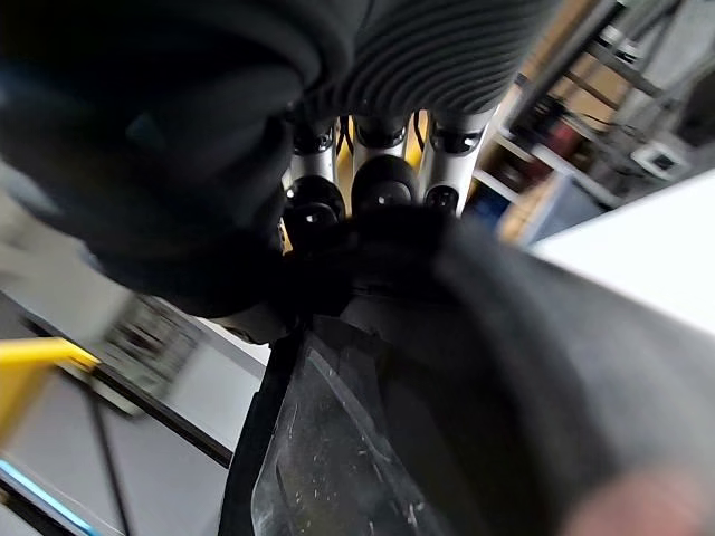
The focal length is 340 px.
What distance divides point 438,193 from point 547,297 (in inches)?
2.28

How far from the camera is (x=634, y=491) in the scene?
0.050 metres

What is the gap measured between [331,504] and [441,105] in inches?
3.48

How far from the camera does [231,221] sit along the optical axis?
2.47 inches

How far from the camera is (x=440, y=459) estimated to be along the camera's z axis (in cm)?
6.0

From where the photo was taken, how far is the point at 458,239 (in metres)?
0.077

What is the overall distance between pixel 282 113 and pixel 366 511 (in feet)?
0.249

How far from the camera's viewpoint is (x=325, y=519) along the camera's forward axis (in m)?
0.074

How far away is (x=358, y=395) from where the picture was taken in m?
0.079

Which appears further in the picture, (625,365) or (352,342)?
(352,342)

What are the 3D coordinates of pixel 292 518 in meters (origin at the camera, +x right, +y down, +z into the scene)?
(-0.013, 0.058, 0.082)

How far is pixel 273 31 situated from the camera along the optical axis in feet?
0.144

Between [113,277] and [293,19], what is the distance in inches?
2.33

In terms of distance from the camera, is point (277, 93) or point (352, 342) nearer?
point (277, 93)

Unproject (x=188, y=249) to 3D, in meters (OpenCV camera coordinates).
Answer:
(-0.030, -0.006, 0.063)

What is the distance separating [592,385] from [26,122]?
95mm

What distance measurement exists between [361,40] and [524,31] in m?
0.032

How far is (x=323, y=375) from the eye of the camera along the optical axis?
0.297 feet

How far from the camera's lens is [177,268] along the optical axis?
67 mm

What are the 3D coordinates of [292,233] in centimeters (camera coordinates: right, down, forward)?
(-1.7, -1.5, 10.7)

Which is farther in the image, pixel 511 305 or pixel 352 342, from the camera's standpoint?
pixel 352 342
